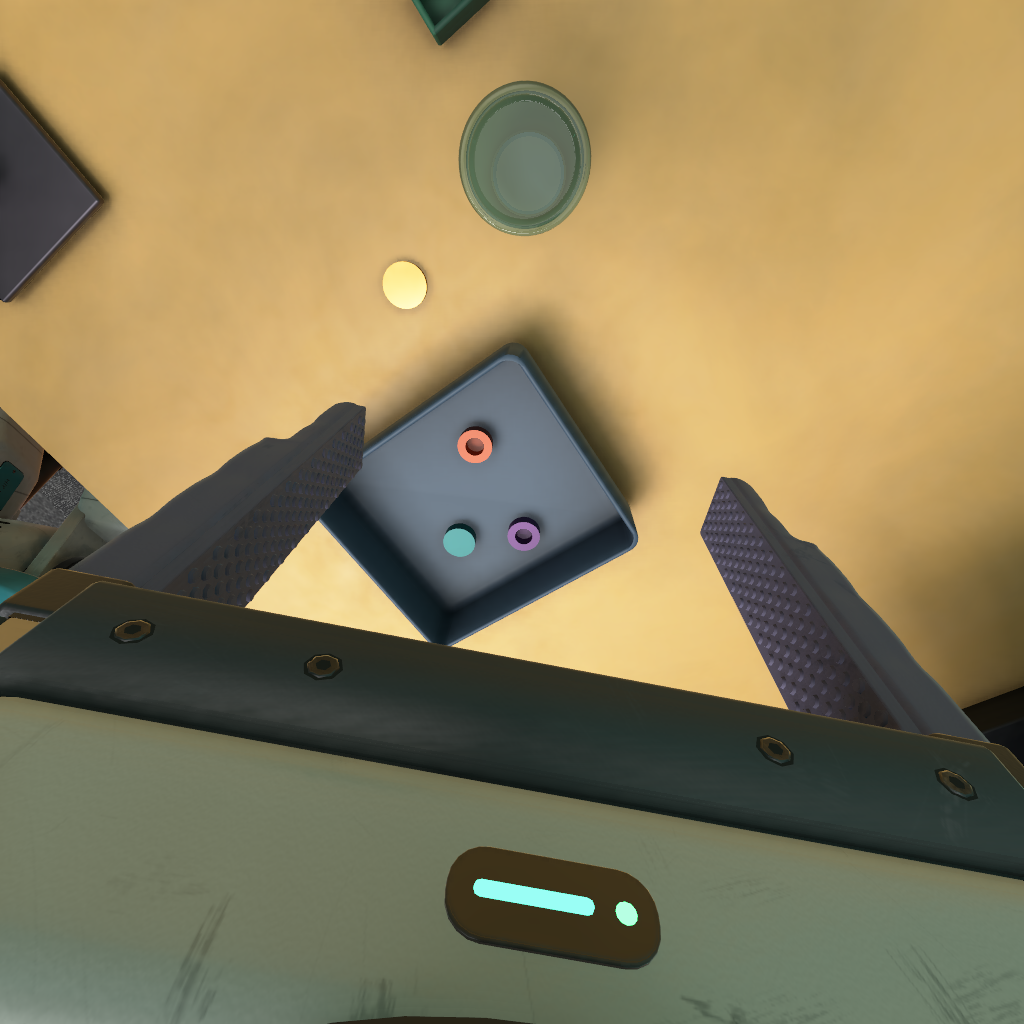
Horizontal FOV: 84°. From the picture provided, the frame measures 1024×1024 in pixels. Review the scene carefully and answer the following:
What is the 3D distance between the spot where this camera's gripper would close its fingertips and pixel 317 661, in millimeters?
144

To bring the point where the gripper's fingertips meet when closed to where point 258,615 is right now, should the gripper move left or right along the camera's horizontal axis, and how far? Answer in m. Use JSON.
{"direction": "left", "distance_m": 0.044}

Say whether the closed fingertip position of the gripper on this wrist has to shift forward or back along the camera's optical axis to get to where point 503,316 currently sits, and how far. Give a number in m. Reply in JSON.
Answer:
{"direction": "forward", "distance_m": 0.132}

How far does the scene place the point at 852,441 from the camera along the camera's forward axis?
0.359 m

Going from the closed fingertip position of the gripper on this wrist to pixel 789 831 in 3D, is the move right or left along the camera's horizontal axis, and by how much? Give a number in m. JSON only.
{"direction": "right", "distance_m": 0.022}

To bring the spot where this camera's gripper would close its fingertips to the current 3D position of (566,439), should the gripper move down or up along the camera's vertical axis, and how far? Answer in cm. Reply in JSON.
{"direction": "up", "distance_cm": 3.1}

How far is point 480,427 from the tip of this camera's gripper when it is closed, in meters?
0.160

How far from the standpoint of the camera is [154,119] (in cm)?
30.6

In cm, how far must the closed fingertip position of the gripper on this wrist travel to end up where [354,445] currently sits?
6.6

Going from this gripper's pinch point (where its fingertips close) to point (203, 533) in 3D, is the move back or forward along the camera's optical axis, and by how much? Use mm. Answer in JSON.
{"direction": "back", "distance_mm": 95}

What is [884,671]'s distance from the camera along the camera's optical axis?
111mm

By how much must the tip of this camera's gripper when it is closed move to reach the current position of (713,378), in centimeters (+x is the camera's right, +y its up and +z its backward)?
(11.4, 6.7, -14.0)

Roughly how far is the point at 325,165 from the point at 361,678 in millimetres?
330

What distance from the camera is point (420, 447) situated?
370 millimetres

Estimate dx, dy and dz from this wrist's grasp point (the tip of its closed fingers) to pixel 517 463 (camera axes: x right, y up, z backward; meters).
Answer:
(-0.006, 0.017, -0.163)

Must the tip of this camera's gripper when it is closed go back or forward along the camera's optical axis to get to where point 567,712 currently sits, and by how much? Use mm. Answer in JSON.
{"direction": "back", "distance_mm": 136}

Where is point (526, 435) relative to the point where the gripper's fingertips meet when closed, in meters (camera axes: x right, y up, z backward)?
(0.000, 0.034, -0.154)

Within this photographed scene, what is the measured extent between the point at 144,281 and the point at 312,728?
381 millimetres

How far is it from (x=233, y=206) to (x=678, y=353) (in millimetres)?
271

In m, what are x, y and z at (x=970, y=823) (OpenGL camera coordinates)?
(0.055, -0.037, -0.068)
